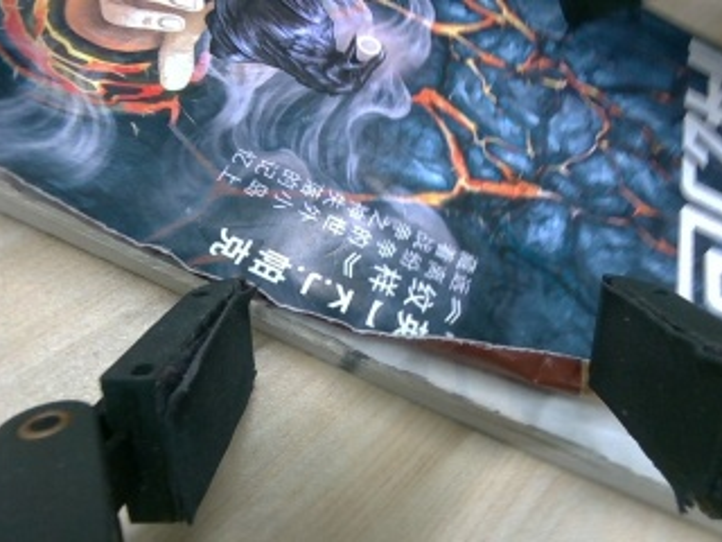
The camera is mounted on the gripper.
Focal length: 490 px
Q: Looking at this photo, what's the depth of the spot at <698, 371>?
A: 2.6 inches
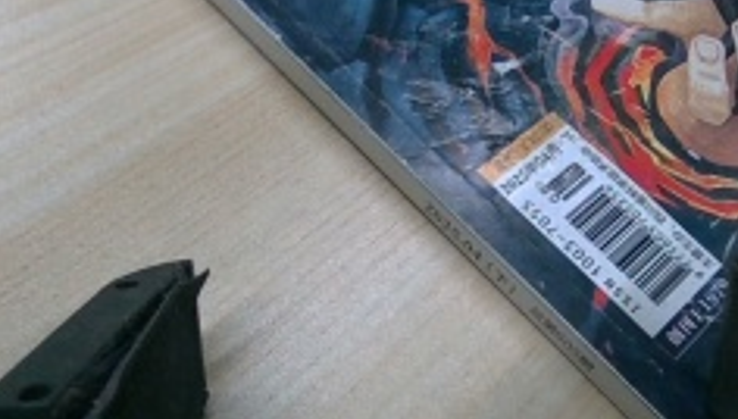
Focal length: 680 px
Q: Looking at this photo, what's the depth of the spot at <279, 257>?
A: 4.6 inches
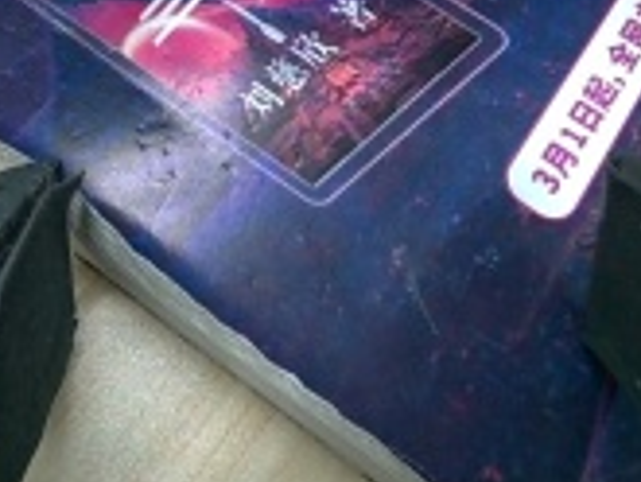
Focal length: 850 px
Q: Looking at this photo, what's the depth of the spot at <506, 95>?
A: 4.1 inches
